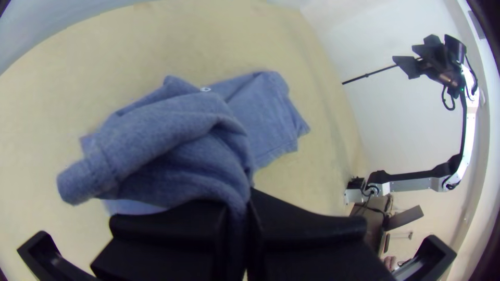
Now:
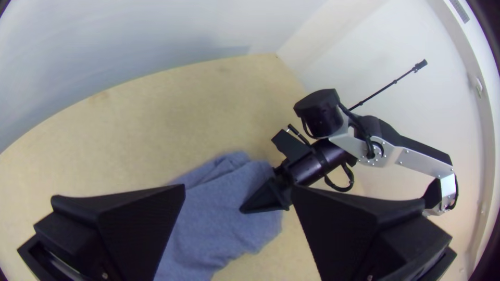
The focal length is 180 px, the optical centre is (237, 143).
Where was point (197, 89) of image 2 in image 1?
[236, 17]
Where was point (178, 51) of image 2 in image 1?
out of view
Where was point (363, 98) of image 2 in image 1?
[370, 74]
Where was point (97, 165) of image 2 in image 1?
[136, 61]
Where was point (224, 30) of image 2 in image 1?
out of view
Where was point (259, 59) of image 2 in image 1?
[286, 10]
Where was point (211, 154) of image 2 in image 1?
[247, 70]
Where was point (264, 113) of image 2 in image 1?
[291, 51]
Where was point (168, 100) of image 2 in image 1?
[210, 20]
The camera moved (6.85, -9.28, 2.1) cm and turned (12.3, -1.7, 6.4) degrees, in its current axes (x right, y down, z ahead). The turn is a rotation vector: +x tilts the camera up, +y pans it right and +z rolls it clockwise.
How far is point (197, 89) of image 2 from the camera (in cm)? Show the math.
Match in image 1: (236, 17)
Lens distortion: too large to triangulate
Depth ≈ 38.5 cm
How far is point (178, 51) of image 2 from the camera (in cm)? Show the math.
Match in image 1: out of view, so can't triangulate
Depth ≈ 48.1 cm
